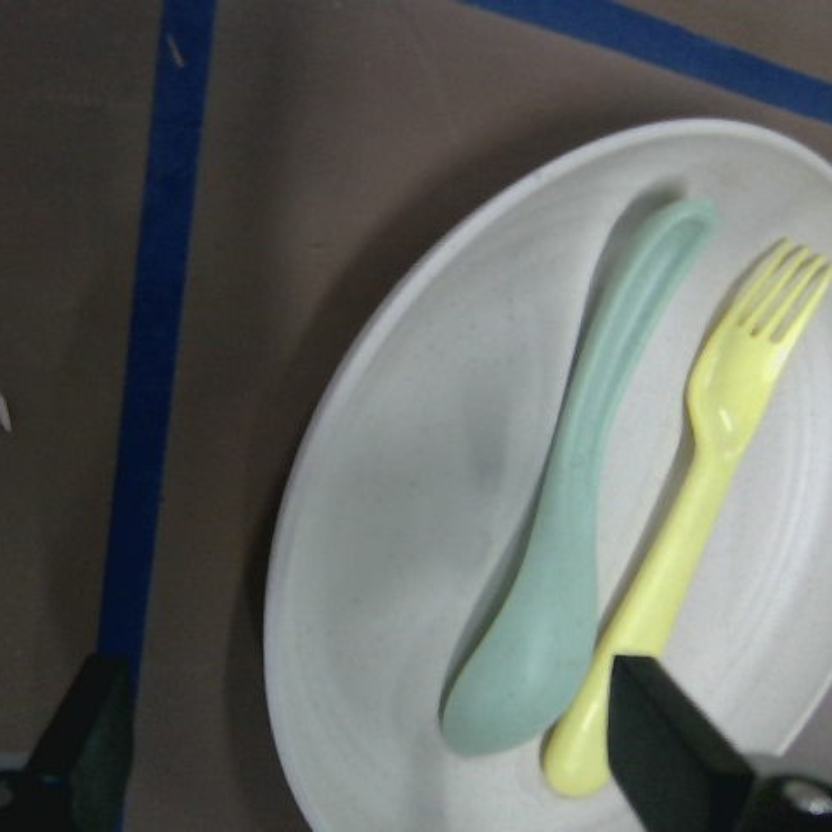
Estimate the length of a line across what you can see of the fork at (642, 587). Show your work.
Real span: about 16.5 cm
Edges: (553, 788), (797, 245)
Apparent span = sqrt((797 - 553)^2 + (788 - 245)^2) = 595 px
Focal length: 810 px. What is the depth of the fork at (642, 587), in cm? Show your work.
Distance from the camera = focal length * real span / apparent span = 810 * 16.5 / 595 = 22.5 cm
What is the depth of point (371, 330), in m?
0.164
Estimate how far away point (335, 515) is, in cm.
18.5
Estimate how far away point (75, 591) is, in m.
0.174
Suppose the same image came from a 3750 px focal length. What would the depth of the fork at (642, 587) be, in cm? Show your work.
Distance from the camera = focal length * real span / apparent span = 3750 * 16.5 / 595 = 104.0 cm
